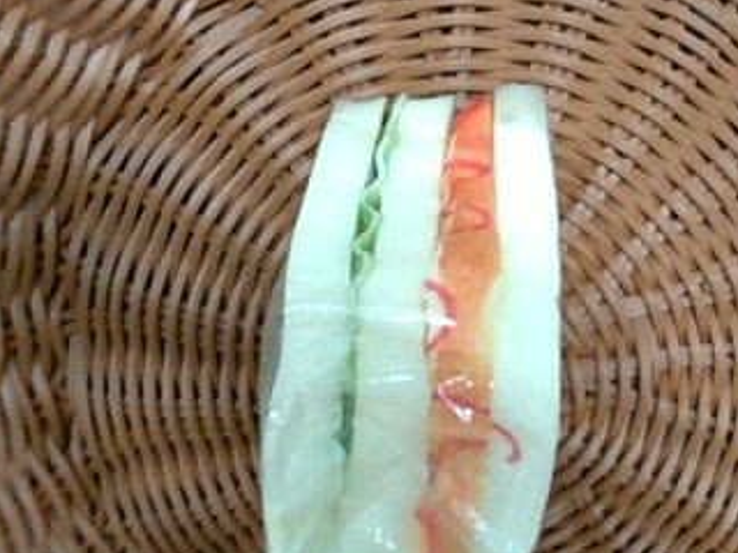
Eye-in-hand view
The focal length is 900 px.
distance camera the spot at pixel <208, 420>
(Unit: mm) I'd estimate 232mm.
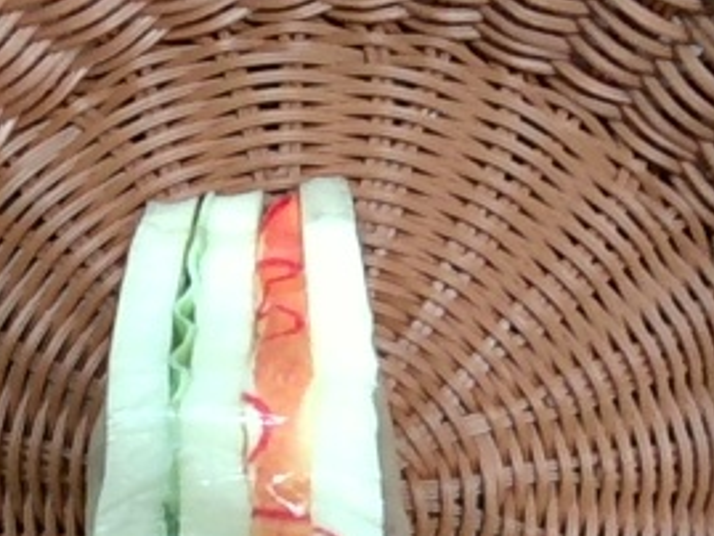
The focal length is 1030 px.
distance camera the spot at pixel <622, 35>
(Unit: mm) I'd estimate 231mm.
